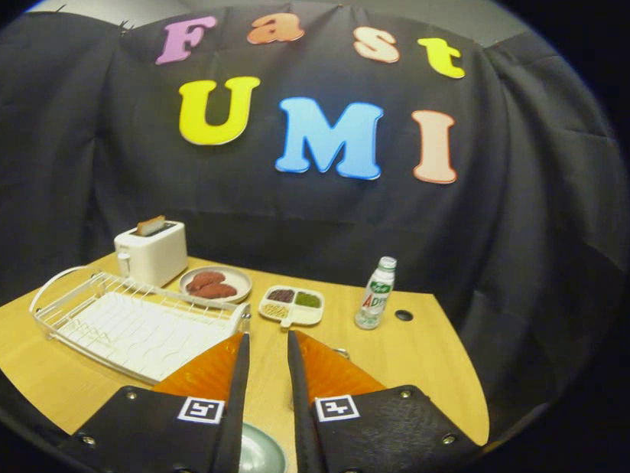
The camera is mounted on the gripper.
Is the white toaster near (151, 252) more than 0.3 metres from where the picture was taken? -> Yes.
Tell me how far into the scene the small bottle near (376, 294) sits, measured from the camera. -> Approx. 0.528 metres.
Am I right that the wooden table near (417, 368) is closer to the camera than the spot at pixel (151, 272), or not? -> Yes.
